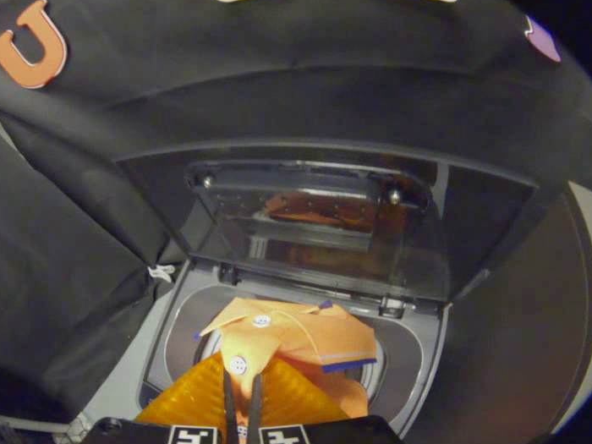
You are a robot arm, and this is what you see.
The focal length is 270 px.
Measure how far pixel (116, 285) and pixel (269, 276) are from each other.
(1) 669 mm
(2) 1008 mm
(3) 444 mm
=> 2
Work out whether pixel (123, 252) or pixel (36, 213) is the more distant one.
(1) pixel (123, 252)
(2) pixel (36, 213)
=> 1
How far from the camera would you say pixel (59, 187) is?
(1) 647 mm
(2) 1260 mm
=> 1
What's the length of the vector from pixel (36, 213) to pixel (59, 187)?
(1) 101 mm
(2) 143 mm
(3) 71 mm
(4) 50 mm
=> 2
